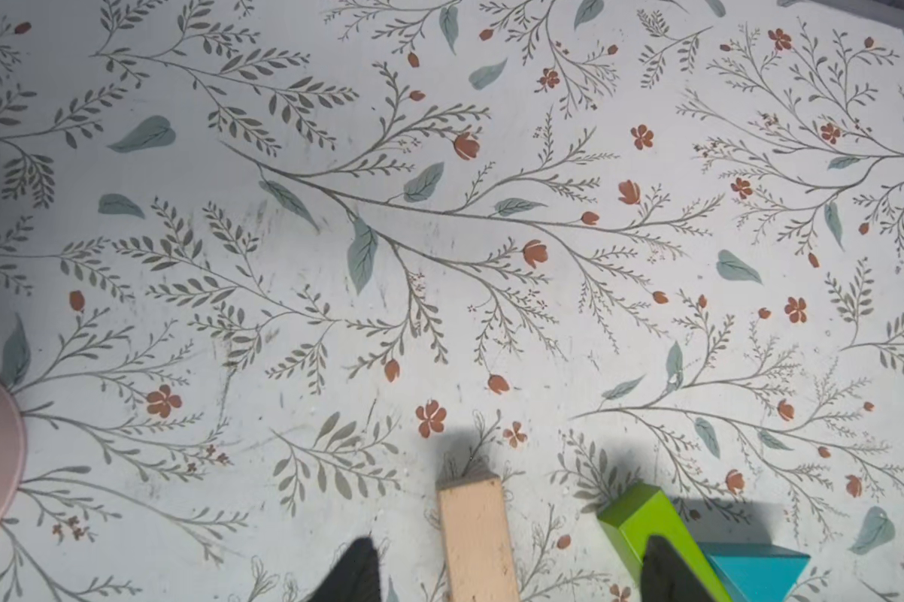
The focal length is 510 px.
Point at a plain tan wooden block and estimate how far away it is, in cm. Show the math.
Location: (474, 506)
Opposite edges: (447, 564), (511, 554)
Apparent size = sqrt((511 - 447)^2 + (564 - 554)^2) = 65 px
Real size: about 2.9 cm
Depth = focal length * real size / apparent size = 510 * 2.9 / 65 = 22.8 cm
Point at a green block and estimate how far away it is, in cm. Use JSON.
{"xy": [639, 515], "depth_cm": 23.8}
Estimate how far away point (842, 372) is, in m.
0.313
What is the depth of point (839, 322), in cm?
32.1
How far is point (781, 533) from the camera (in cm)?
27.9
